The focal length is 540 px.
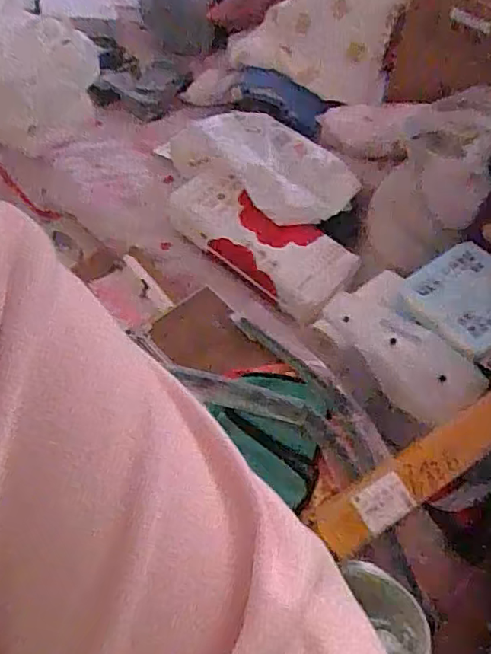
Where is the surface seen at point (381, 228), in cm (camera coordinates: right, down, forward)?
(30.2, -21.9, 118.4)

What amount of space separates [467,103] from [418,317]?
1.504 ft

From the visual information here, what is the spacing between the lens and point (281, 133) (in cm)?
127.9

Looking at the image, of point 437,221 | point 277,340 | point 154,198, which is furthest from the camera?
point 154,198

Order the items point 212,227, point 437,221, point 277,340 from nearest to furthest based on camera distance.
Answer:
point 277,340 < point 437,221 < point 212,227

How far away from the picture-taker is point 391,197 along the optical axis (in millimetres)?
1180

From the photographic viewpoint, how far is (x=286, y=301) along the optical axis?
115.3 cm

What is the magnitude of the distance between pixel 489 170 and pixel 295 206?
0.419m

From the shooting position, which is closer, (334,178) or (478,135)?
(478,135)

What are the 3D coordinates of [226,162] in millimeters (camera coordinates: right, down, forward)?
(-44, -383, 1248)

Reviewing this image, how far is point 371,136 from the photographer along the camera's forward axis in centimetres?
127.0

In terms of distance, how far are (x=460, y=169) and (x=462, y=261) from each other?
20.3 cm

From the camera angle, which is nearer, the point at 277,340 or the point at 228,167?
the point at 277,340

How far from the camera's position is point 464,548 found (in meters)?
0.900

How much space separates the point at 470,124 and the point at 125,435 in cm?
107.4

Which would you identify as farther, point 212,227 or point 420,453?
point 212,227

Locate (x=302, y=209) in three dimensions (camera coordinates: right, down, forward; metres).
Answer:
(0.132, -0.270, 1.230)

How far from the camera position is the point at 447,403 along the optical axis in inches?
34.76

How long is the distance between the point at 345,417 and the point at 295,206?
0.549 metres

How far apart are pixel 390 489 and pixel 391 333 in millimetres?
284

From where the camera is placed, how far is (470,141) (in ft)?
3.406

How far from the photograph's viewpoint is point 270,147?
4.285ft

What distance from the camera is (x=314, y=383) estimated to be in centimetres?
92.2
